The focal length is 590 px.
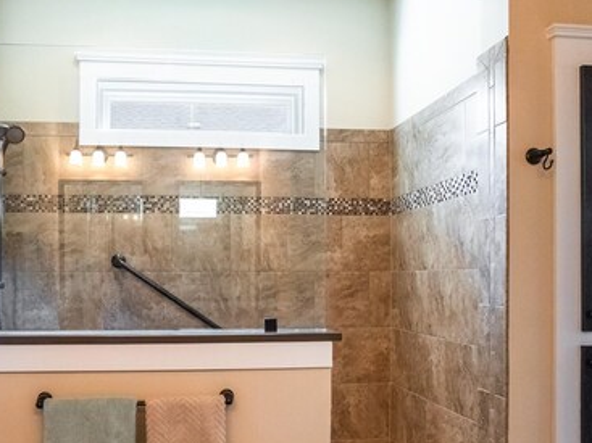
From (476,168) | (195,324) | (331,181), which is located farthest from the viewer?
(331,181)

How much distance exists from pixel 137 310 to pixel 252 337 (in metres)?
0.48

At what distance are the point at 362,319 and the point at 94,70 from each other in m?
2.01

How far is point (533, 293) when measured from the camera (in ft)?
7.35

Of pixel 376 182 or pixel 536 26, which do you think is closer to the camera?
pixel 536 26

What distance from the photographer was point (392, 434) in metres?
3.47

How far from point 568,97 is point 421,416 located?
1.70 m

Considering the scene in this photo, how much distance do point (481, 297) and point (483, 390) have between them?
1.25ft

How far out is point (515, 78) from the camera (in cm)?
228

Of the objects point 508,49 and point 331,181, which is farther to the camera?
point 331,181

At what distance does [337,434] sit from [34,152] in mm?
2300

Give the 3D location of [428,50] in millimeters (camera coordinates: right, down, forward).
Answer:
(660, -870, 3207)

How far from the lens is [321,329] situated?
7.23ft

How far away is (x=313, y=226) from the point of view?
7.82 ft

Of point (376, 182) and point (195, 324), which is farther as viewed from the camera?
point (376, 182)

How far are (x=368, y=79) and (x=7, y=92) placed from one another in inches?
83.9

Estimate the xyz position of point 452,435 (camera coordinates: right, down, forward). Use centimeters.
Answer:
(71, 99, 279)

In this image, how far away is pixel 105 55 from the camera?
112 inches

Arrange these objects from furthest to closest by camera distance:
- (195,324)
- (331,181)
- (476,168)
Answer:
(331,181), (476,168), (195,324)

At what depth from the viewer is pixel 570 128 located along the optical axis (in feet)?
7.47

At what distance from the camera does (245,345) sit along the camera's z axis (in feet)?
6.57

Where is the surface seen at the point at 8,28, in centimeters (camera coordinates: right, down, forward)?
(-160, -108, 317)

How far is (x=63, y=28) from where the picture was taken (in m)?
3.25
